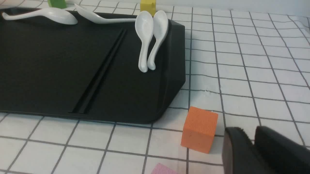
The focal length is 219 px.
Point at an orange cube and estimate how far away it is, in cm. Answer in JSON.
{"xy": [199, 131], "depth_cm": 23.2}
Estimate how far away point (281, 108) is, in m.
0.31
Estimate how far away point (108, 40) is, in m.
0.42
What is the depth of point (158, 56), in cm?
38.9
